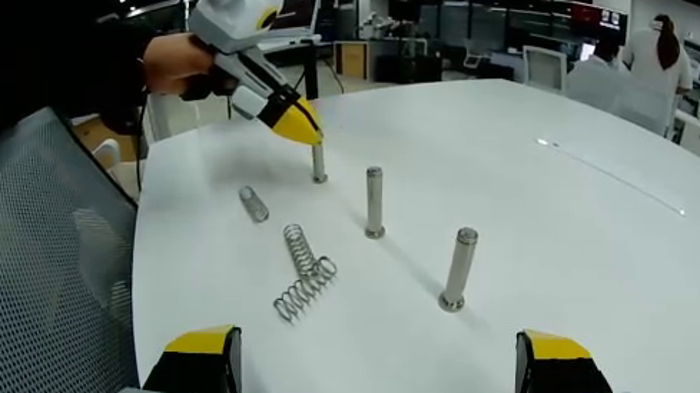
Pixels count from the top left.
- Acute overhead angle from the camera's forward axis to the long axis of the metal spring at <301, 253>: 21°
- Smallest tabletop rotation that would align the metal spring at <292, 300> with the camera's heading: 39°
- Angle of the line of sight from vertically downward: 59°
